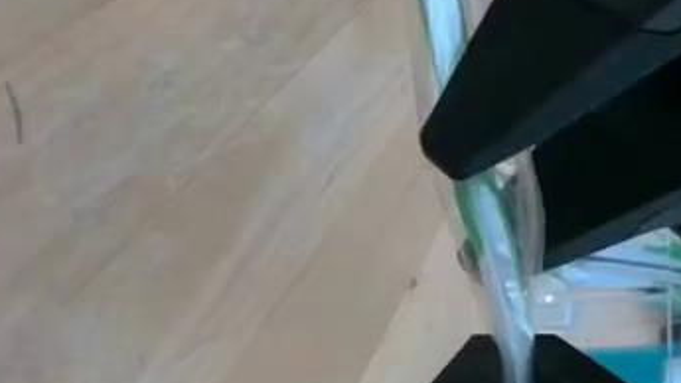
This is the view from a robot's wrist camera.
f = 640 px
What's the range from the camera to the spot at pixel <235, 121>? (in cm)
20.4
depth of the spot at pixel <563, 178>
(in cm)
13.5
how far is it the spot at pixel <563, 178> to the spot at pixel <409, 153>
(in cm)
13.8
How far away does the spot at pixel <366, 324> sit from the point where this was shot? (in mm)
232
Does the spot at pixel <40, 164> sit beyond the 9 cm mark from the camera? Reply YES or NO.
YES.
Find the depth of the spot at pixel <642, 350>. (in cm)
28.4
